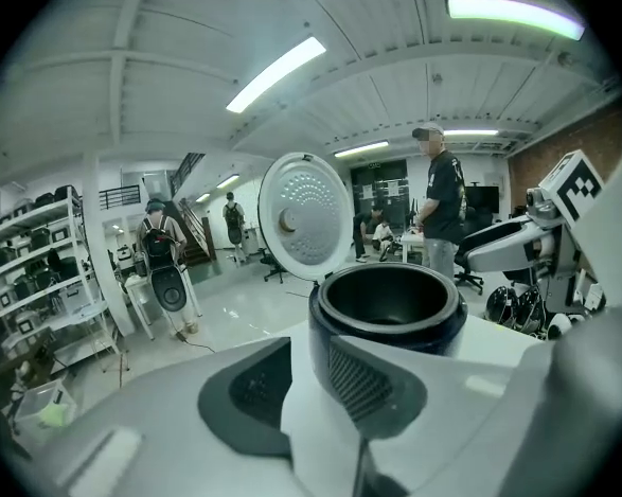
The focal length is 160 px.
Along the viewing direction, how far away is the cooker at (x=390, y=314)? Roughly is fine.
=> 0.3m.
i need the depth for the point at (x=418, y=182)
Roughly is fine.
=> 3.9m.
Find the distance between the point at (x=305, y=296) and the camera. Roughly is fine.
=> 2.3m.
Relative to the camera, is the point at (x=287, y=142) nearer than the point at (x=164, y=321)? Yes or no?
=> No.
